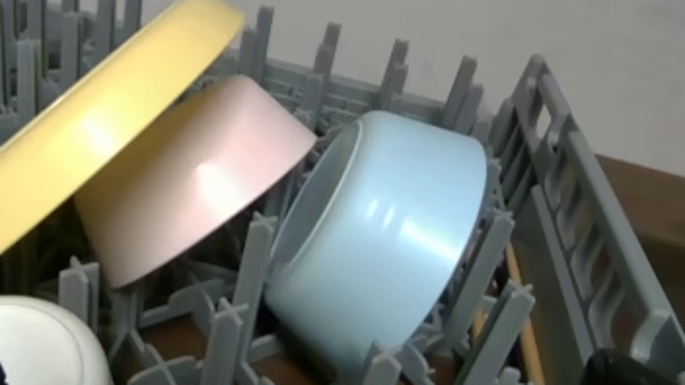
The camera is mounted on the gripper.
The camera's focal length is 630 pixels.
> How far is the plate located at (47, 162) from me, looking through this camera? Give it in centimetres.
Around 17.7 centimeters
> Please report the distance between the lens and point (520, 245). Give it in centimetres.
Around 40.7 centimeters
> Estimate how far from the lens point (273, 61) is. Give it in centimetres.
Around 55.5 centimeters
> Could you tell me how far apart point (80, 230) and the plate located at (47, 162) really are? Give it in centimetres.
Around 15.6 centimeters
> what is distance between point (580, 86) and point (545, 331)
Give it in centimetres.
Around 32.6 centimeters
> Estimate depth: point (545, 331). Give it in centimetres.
Around 33.7 centimeters
